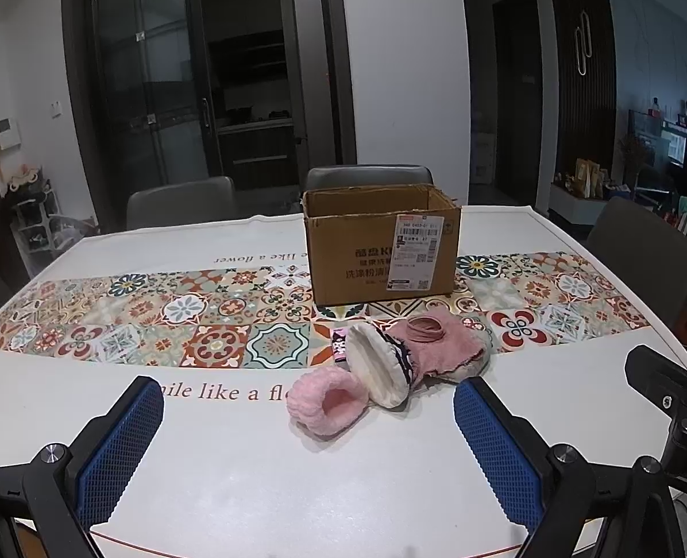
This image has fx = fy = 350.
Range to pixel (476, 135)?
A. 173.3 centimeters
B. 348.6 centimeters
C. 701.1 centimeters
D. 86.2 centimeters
B. 348.6 centimeters

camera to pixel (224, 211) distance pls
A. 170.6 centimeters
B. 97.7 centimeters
B. 97.7 centimeters

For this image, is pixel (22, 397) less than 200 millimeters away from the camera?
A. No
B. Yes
A. No

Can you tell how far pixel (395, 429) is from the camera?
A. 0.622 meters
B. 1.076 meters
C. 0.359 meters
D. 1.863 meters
C. 0.359 meters

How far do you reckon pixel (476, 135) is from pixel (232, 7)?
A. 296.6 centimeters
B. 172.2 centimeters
A. 296.6 centimeters

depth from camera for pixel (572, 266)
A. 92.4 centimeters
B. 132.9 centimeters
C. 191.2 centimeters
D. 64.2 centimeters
D. 64.2 centimeters

